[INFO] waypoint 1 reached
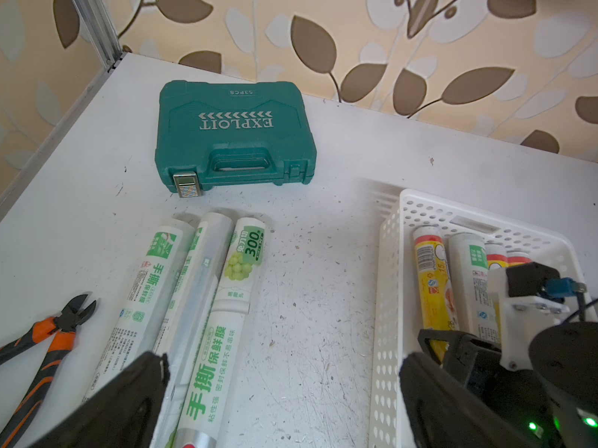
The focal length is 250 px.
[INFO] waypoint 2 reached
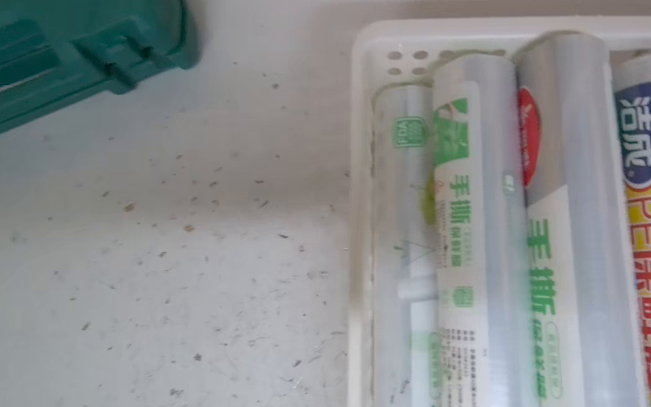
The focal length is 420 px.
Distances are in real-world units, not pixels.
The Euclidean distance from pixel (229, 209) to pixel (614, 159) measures 23.7 cm.
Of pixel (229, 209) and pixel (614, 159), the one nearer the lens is pixel (614, 159).
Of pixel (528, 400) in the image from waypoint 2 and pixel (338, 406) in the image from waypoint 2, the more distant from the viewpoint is pixel (338, 406) in the image from waypoint 2.
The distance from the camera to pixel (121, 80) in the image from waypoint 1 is 47.0 cm.
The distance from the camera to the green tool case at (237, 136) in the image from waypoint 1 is 38.6 cm.
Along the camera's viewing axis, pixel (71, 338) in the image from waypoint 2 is 30.2 cm out.
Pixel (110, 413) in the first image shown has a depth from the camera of 6.5 cm.
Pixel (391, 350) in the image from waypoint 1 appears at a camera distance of 29.2 cm.
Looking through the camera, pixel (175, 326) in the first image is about 26.4 cm away.
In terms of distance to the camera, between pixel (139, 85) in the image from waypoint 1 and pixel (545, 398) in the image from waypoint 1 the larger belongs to pixel (139, 85) in the image from waypoint 1.
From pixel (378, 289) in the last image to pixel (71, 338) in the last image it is 21.1 cm.
